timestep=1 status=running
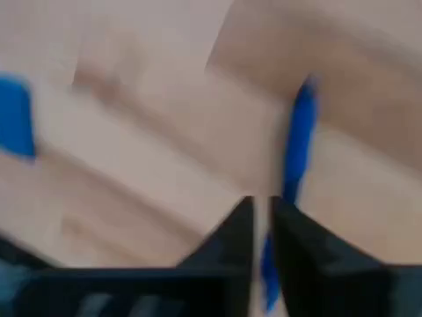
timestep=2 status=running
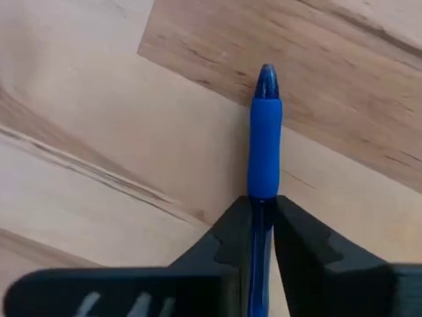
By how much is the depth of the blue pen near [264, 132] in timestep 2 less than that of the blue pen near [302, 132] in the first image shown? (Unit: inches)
1.5in
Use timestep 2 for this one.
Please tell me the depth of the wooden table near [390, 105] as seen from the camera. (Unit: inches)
approximately 3.6in
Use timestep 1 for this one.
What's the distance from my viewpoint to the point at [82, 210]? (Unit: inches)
approximately 7.7in
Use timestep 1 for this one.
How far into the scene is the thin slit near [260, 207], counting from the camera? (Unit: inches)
approximately 6.1in
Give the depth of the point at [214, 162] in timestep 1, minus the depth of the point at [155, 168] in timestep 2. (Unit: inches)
1.7in
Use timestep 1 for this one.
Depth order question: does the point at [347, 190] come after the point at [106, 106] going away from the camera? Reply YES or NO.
NO
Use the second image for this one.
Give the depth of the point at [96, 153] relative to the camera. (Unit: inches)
approximately 4.3in
